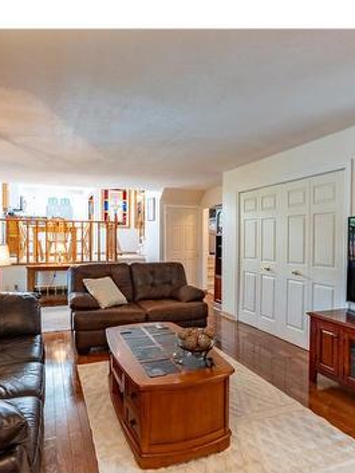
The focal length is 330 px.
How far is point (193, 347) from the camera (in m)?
2.049
